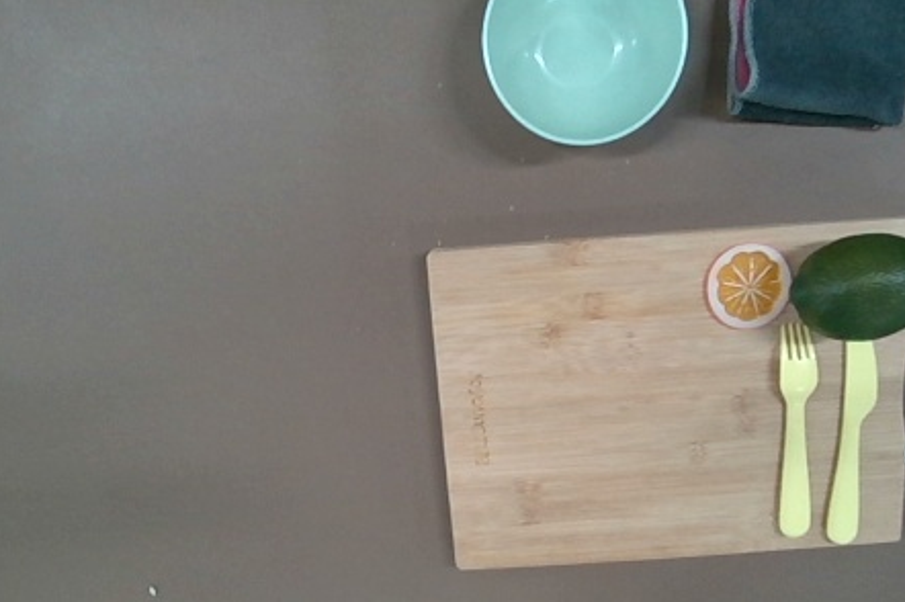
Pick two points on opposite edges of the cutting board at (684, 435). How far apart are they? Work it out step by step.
Actual span ≈ 23.8 cm
Endpoints: (671, 234), (692, 555)
Span in pixels = √((692 − 671)² + (555 − 234)²) = 322 px
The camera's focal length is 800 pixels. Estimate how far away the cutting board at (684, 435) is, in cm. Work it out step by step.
Depth = focal length × actual span ÷ span in pixels = 800 × 23.8 ÷ 322 = 59.1 cm
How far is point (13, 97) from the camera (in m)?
0.528
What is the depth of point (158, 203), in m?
0.543
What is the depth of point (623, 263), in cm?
53.3
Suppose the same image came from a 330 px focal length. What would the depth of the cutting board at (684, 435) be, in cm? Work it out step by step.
Depth = focal length × actual span ÷ span in pixels = 330 × 23.8 ÷ 322 = 24.4 cm
